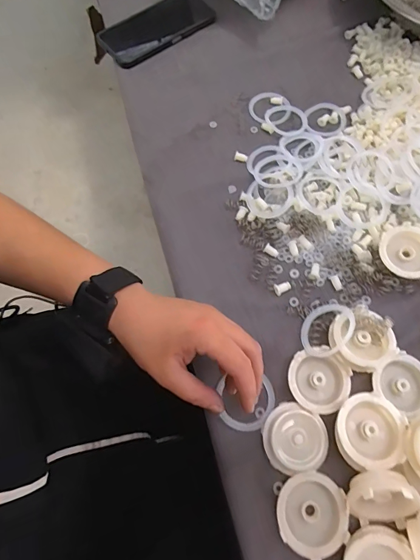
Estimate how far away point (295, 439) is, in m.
0.308
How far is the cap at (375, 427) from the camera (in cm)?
30.9
